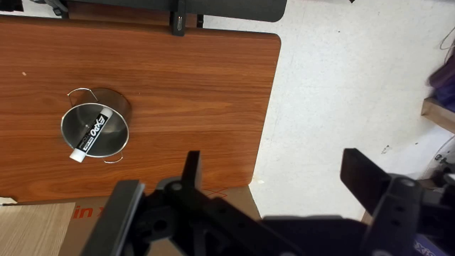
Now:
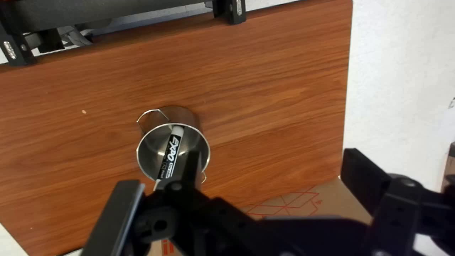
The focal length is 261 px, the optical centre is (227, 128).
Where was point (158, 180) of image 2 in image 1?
[77, 150]
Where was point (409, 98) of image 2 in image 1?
[350, 136]
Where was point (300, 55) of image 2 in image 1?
[229, 76]
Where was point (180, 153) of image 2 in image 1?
[106, 132]
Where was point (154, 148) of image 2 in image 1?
[84, 122]
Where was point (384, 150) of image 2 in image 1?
[320, 176]
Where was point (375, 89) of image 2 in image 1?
[323, 120]
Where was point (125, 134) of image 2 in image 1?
[59, 102]
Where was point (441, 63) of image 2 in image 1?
[382, 113]
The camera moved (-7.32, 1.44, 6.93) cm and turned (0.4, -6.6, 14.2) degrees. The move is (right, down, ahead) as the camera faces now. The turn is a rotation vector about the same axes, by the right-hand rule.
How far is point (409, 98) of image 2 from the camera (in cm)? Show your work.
In image 1: (350, 136)
Lens distortion: small
Corrected for the turn = (350, 136) rotated by (-0.4, 6.6, -14.2) degrees = (387, 102)
Parallax in x = 387 - 409 = -22 px
Pixels from centre = 387 - 227 = 160 px
Depth = (focal length * move right - pixels from centre * move ahead) / parallax = (261 * (-7.32) - 160 * 6.93) / (-22) = (-1910.52 - 1108.8) / (-22) = -3019.32 / (-22) = 137.2 cm
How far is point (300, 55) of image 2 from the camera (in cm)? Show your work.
In image 1: (229, 76)
Lens distortion: small
Corrected for the turn = (229, 76) rotated by (-0.4, 6.6, -14.2) degrees = (246, 75)
Parallax in x = 246 - 300 = -54 px
Pixels from centre = 246 - 227 = 19 px
Depth = (focal length * move right - pixels from centre * move ahead) / parallax = (261 * (-7.32) - 19 * 6.93) / (-54) = (-1910.52 - 131.67) / (-54) = -2042.19 / (-54) = 37.8 cm
